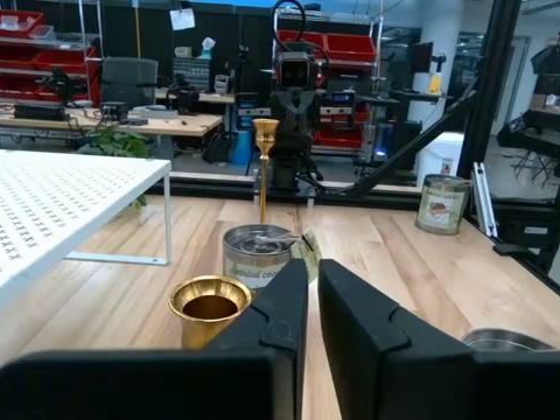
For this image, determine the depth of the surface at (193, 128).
203.8 cm
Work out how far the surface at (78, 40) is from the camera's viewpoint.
430.7 cm
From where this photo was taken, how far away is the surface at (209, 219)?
65.4 cm
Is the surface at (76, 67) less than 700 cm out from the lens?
yes
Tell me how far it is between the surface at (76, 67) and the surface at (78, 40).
41.6 cm
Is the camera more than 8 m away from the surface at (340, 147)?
no
